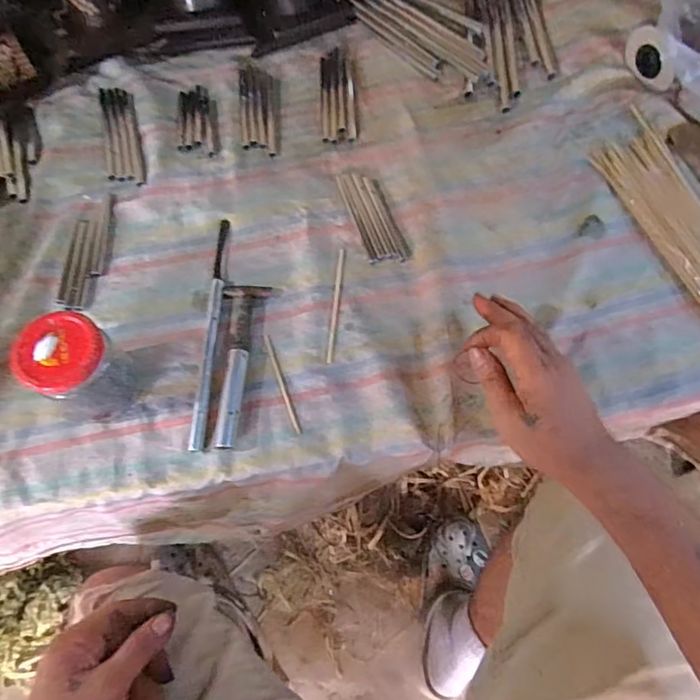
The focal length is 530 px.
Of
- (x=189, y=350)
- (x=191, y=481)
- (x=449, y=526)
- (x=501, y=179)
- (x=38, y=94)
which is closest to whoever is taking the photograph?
(x=191, y=481)

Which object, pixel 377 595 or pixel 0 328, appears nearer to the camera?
pixel 0 328

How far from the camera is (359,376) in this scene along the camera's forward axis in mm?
485

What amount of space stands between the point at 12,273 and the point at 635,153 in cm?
65.3

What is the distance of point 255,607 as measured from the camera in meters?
0.901

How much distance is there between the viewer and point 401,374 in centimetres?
48.5

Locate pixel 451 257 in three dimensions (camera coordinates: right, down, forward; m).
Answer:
(0.100, -0.091, 0.522)

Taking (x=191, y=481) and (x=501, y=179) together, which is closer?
(x=191, y=481)

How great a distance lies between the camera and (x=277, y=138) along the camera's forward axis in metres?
0.590

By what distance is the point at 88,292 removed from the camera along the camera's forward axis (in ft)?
1.704

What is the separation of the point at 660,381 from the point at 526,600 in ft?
0.766

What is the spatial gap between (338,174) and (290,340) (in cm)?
19.6

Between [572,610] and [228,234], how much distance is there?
18.70 inches

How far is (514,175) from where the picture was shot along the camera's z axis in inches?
21.80

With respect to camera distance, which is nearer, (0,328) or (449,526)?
(0,328)

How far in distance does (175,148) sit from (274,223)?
0.152m

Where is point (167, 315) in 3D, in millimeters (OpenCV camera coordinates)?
(-177, -33, 513)

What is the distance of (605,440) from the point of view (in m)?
0.381

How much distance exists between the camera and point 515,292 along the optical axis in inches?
19.95

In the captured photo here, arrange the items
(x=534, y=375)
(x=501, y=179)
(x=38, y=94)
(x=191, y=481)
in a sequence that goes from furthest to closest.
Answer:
(x=38, y=94)
(x=501, y=179)
(x=191, y=481)
(x=534, y=375)

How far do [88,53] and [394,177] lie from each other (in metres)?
0.405

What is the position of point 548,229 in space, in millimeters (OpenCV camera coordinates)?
(198, -120, 528)

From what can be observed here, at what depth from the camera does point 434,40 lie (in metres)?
0.633
